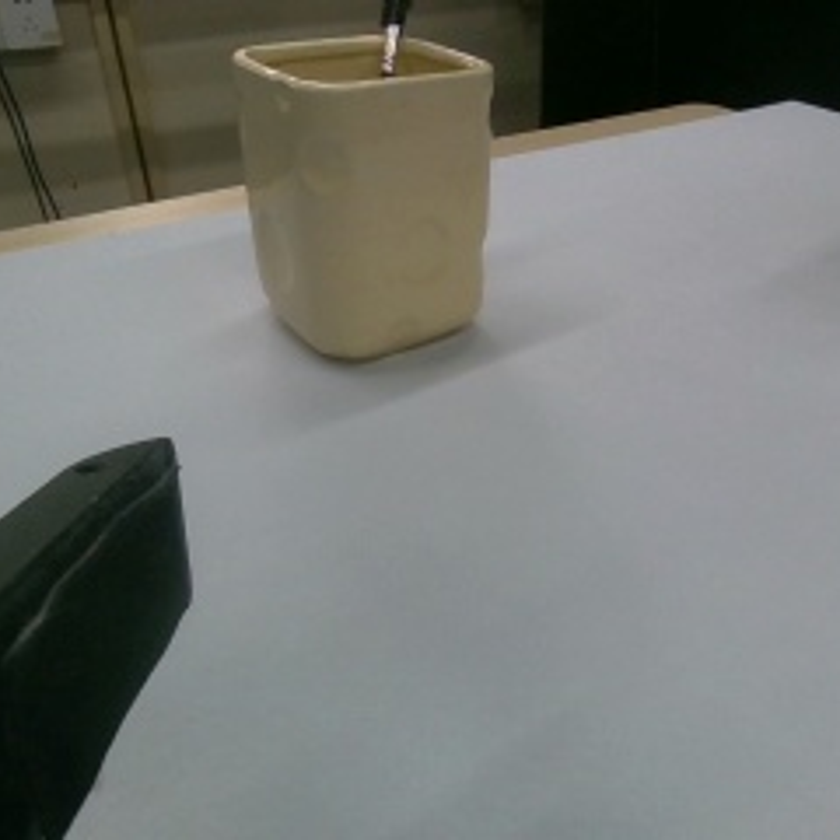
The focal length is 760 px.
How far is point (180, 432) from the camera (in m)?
0.275
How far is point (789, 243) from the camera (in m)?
0.425
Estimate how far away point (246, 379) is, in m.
0.304
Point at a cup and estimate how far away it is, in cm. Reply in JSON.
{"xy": [362, 145], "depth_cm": 25.8}
